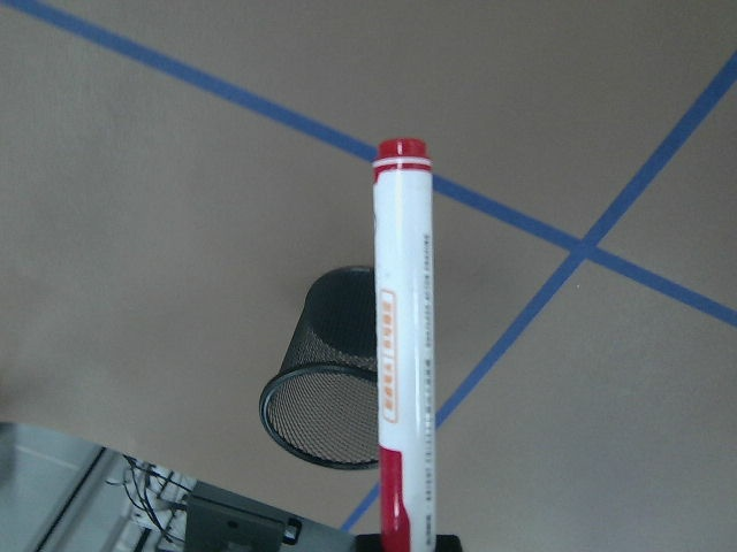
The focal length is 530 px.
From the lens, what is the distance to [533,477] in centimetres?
46.8

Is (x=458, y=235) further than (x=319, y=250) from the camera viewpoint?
No

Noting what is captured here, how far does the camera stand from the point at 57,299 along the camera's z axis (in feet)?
1.380

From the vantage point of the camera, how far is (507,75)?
27.4cm

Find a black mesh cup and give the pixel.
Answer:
[324, 384]

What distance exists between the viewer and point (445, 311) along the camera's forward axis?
0.371 meters

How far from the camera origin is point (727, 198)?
0.971 ft

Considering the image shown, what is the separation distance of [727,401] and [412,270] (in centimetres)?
37.5

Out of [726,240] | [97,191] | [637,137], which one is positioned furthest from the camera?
[97,191]

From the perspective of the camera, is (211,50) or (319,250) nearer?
(211,50)

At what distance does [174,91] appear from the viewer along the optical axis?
0.306 meters

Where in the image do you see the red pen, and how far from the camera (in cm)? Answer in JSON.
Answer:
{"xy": [403, 345], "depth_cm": 12.2}

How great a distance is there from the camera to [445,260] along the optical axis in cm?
34.6

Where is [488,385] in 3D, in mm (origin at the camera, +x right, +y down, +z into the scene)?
(92, 82, 408)

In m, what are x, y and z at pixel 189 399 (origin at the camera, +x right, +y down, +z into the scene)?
(-0.158, 0.107, 0.471)

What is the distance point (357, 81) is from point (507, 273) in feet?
0.499

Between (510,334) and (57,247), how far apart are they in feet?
1.090

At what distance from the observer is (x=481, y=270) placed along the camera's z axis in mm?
347

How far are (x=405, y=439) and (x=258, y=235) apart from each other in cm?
25.5
